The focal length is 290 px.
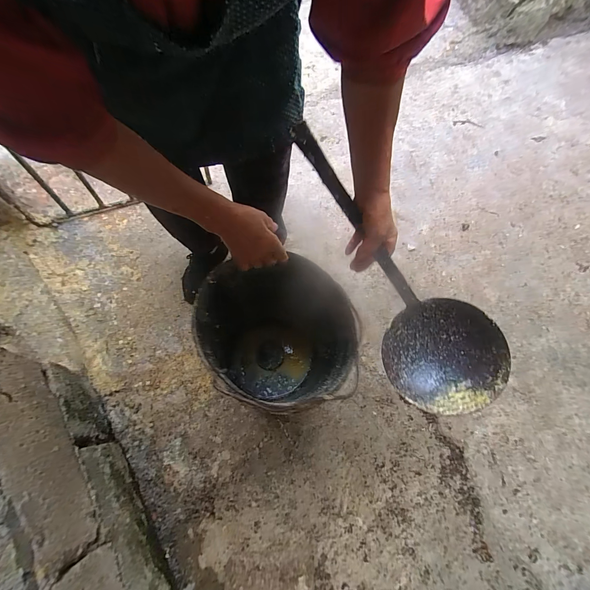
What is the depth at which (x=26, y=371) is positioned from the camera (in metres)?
0.549

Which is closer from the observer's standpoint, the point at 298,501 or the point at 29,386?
the point at 29,386

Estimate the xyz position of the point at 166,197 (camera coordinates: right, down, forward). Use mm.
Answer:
(-169, -128, 387)

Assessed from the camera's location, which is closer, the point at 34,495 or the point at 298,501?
the point at 34,495

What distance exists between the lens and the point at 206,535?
2.177ft

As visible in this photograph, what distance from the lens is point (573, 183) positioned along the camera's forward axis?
1022 mm

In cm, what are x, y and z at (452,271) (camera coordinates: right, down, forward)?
(52.0, -7.9, 96.3)

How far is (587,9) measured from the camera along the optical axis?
1045 millimetres

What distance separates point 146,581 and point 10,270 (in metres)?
0.812

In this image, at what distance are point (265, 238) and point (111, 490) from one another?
0.592 meters

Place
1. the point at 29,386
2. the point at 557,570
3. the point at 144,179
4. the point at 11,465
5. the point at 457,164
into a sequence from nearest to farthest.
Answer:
the point at 144,179, the point at 11,465, the point at 29,386, the point at 557,570, the point at 457,164

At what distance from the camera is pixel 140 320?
850 mm

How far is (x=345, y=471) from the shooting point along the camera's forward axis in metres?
0.748

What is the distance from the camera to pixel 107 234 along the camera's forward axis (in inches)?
36.58

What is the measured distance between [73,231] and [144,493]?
0.773 metres

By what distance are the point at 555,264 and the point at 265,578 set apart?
3.987 ft

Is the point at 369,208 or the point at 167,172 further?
the point at 369,208

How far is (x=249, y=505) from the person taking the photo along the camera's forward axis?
69.7 cm

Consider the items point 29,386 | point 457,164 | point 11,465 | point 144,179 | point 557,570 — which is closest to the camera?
point 144,179

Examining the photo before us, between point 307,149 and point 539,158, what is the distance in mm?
1084

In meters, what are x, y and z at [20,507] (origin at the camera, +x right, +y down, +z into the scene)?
(-0.373, 0.289, 0.394)

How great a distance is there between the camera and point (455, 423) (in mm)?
799

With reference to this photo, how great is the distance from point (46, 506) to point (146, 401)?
1.110ft
